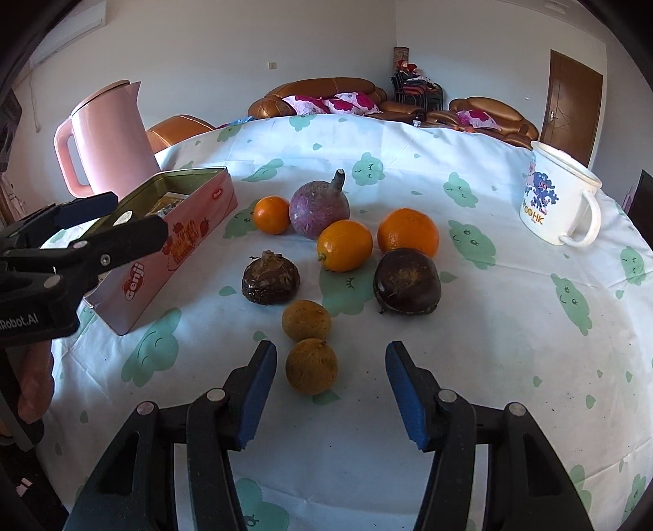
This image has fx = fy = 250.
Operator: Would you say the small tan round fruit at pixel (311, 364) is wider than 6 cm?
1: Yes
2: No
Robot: 2
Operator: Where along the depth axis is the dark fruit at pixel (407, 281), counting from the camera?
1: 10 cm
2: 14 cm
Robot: 2
